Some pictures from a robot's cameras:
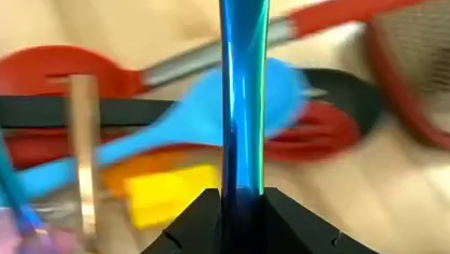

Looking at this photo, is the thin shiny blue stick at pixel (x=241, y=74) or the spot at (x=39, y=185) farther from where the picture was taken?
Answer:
spot at (x=39, y=185)
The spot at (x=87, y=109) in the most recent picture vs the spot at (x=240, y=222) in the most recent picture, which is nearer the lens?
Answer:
spot at (x=240, y=222) in the most recent picture
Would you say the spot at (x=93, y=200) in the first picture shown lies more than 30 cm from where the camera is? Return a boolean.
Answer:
False
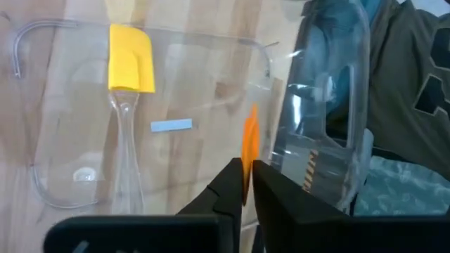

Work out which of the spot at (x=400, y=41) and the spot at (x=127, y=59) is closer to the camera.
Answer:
spot at (x=127, y=59)
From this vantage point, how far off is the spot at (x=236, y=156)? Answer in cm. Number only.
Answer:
26.1
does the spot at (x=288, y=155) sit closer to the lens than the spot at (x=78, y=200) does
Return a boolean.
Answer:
False
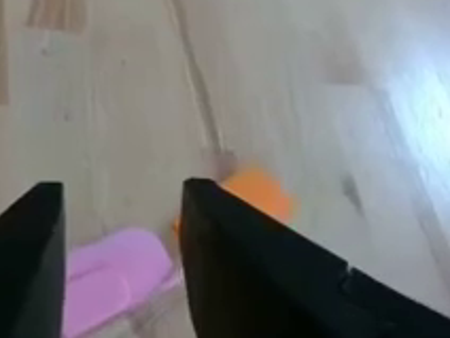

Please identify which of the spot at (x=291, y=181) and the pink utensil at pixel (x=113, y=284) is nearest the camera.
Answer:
pink utensil at pixel (x=113, y=284)
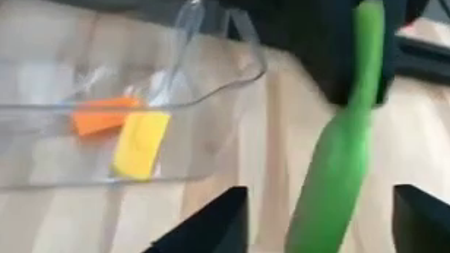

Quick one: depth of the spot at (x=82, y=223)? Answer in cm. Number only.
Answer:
34.2
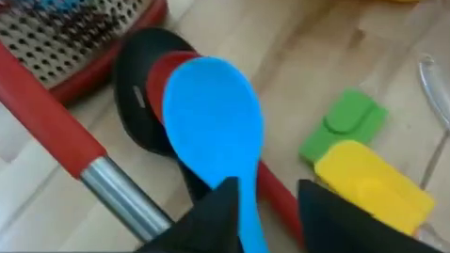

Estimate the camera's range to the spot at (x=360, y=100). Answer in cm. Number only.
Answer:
20.0
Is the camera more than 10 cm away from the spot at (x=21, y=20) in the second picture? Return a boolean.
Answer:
True
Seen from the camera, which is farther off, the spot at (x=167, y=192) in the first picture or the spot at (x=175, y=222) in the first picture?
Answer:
spot at (x=167, y=192) in the first picture
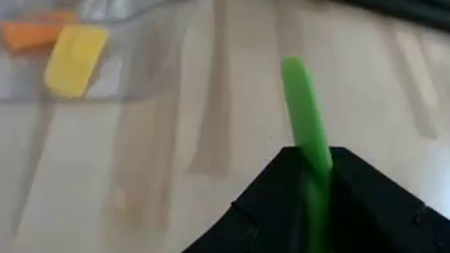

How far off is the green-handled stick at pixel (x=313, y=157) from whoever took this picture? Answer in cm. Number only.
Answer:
9.8
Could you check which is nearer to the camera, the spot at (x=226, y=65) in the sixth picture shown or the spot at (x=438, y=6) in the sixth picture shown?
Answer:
spot at (x=226, y=65) in the sixth picture shown
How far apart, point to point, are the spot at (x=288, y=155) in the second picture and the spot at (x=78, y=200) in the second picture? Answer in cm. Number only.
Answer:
20.9
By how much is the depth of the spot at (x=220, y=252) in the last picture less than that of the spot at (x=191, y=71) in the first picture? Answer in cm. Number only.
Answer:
18.4
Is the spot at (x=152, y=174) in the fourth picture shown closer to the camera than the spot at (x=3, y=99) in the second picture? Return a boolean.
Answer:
False
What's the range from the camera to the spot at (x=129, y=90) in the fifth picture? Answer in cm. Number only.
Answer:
21.3
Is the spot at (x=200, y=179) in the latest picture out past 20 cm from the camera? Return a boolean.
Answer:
True
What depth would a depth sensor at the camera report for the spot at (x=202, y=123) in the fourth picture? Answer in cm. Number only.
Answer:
34.3
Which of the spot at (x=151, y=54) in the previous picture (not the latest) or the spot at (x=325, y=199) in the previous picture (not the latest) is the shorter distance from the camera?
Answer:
spot at (x=325, y=199) in the previous picture (not the latest)
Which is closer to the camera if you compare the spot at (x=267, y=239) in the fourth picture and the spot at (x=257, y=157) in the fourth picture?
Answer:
spot at (x=267, y=239) in the fourth picture
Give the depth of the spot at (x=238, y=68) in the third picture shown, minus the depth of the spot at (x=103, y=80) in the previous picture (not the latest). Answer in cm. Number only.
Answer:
11.7
